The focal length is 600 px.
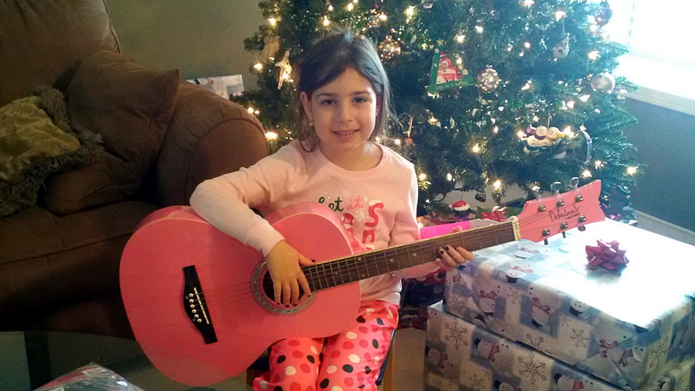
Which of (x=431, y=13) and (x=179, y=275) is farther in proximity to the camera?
(x=431, y=13)

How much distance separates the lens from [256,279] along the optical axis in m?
1.19

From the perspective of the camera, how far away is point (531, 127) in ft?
6.23

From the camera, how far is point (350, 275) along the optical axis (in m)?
1.20

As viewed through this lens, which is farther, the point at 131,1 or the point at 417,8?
the point at 131,1

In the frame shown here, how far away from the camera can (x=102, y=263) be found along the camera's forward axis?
1.51 m

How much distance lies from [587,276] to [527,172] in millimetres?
685

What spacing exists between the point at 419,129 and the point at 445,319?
0.67 metres

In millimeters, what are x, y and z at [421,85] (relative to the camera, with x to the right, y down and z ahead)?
(235, -352, 1927)

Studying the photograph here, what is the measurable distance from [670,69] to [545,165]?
1.09 metres

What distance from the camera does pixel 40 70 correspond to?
1.81m

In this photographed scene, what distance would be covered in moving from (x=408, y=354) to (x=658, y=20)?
6.43 ft

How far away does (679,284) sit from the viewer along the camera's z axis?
1369 millimetres

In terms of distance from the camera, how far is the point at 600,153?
1970mm

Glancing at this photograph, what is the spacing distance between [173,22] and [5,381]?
1.89 m

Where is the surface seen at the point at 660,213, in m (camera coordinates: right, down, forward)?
(1.29, 0.07, 2.49)

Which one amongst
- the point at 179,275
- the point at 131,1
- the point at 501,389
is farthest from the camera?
the point at 131,1

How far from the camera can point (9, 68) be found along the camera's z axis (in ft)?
5.77

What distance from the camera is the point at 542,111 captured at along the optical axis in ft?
6.18

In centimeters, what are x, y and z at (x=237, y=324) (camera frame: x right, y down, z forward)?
(-22, 25, 119)

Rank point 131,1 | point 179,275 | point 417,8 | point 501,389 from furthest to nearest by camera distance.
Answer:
point 131,1, point 417,8, point 501,389, point 179,275

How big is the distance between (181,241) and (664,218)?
2082 millimetres
